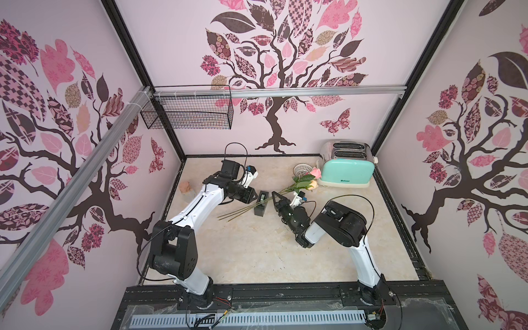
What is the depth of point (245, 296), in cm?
76.4
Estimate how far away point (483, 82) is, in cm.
63.0
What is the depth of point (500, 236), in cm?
58.8
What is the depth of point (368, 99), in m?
1.016
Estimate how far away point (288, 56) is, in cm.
84.2
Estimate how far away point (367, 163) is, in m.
0.965
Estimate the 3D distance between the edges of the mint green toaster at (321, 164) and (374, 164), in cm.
24.9
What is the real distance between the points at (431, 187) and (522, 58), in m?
0.467
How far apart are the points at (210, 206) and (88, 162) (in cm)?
40.2
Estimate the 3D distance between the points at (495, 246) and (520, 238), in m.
0.072
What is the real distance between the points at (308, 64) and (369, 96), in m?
0.374
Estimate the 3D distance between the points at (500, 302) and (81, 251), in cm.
126.3
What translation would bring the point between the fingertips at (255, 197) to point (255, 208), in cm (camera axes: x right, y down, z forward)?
-0.6, 6.0, 7.6
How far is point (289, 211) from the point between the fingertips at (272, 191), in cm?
12.7
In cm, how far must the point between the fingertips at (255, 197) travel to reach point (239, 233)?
19.6
